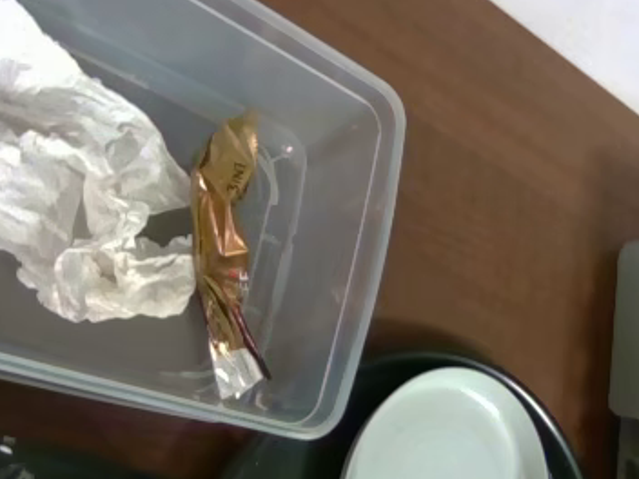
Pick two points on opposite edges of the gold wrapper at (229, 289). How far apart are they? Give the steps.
Physical size ≈ 15.2 cm
Opposite edges: (222, 125), (234, 397)
Size in the image = √((234 - 222)² + (397 - 125)²) = 272 px
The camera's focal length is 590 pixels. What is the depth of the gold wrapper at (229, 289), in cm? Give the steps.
Depth = focal length · physical size / size in the image = 590 · 15.2 / 272 = 33.0 cm
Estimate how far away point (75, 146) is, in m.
0.287
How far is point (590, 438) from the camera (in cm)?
52.1
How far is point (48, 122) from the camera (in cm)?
30.1
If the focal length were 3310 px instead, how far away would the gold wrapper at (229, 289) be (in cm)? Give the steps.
Depth = focal length · physical size / size in the image = 3310 · 15.2 / 272 = 185.0 cm
